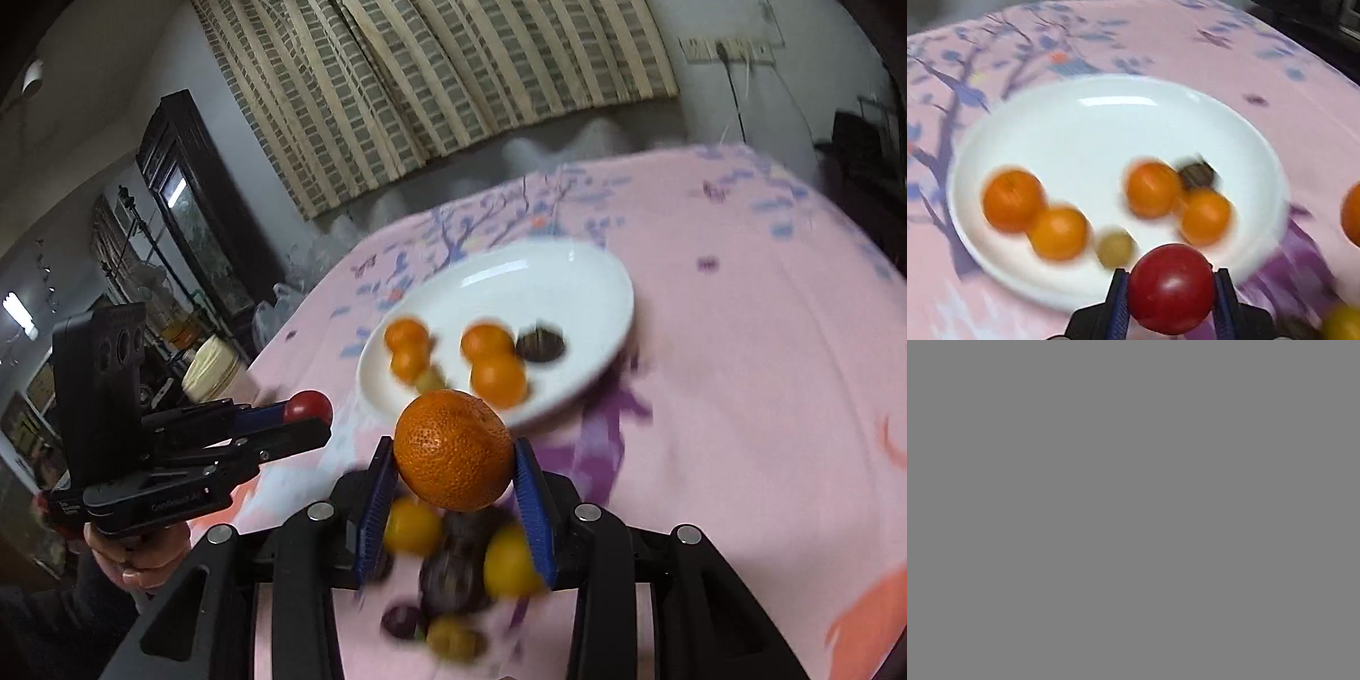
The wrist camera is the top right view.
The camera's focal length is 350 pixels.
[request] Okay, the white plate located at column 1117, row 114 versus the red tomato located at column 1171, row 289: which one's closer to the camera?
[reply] The red tomato.
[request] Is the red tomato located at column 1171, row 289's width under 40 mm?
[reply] Yes.
